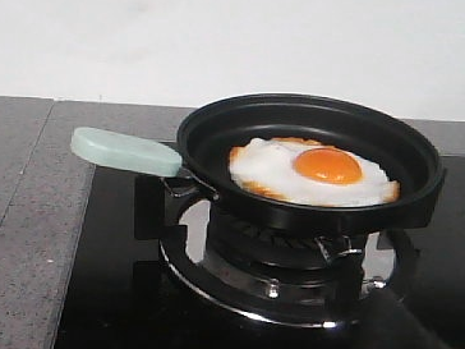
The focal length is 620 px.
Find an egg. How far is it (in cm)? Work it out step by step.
Position in the image: (294, 170)
Edge pixels: (228, 161), (398, 184)
Size in pixels = √((398 - 228)² + (184 - 161)²) = 172 px
Physical size ≈ 10.8 cm
Distance from the camera = focal length × physical size / size in pixels = 620 × 10.8 / 172 = 38.9 cm
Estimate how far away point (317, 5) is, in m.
0.63
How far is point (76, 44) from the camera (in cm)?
65.1
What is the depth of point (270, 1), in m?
0.63
